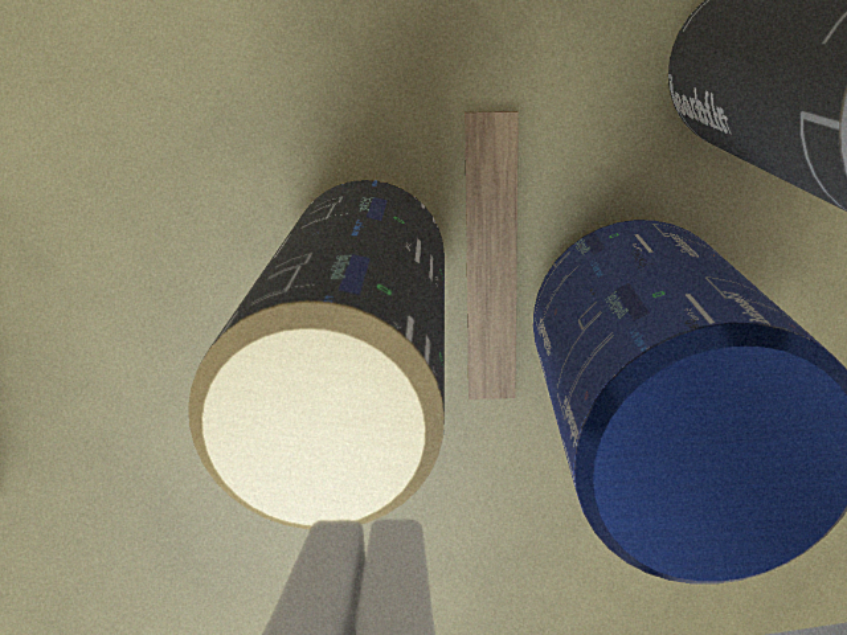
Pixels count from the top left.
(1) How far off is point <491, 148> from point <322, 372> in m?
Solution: 0.139
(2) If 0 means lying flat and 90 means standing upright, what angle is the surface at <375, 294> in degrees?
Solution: 90
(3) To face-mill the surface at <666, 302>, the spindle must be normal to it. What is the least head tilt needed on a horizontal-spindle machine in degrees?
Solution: 0
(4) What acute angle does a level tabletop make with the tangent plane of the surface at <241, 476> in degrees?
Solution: 0
